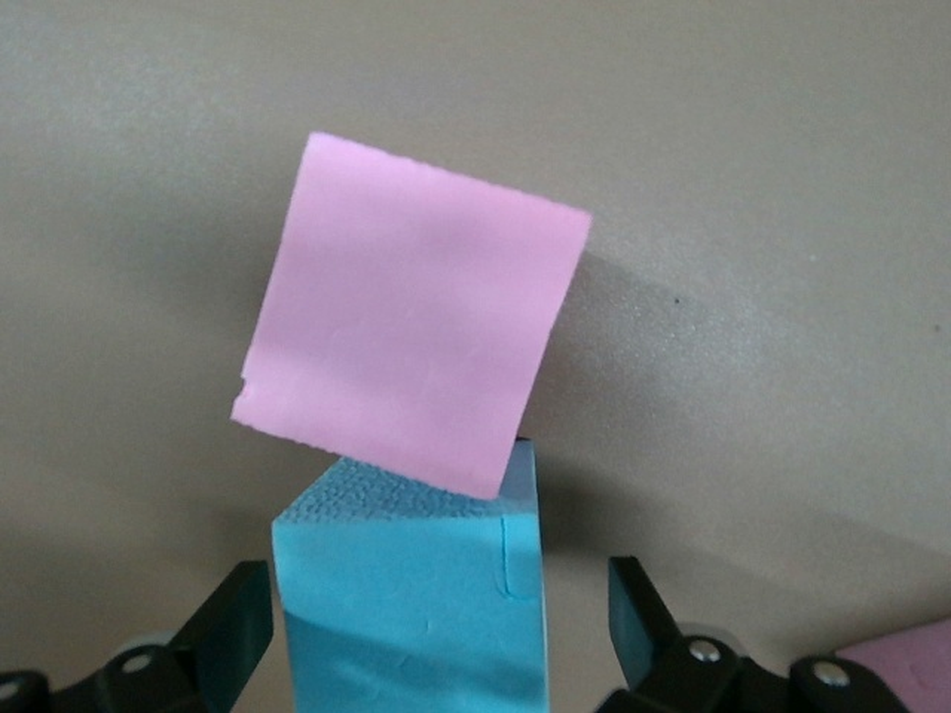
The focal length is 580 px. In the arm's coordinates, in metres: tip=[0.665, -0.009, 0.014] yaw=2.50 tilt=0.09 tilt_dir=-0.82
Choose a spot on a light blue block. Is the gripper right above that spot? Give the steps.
Light blue block: pixel (410, 580)
Spot straight below the gripper: (441, 568)
Error right in the picture ≈ 0.001 m
Error up in the picture ≈ 0.019 m, after correcting for the viewing angle (in raw pixels, the point is below the landing spot)
Picture right, in the arm's axes = (cos(yaw), sin(yaw)) = (cos(2.50), sin(2.50)) = (-0.801, 0.598)
Picture up, in the arm's axes = (-sin(yaw), cos(yaw)) = (-0.598, -0.801)
Move = error right * picture right + error up * picture up = 0.001 * (-0.801, 0.598) + 0.019 * (-0.598, -0.801) = (-0.012, -0.015) m
New position = tip + move = (0.665, -0.009) + (-0.012, -0.015) = (0.653, -0.024) m
Distance to move = sqrt((-0.012)^2 + (-0.015)^2) = 0.019 m
Lined up (within 0.02 m)? 0.019 < 0.02, so yes
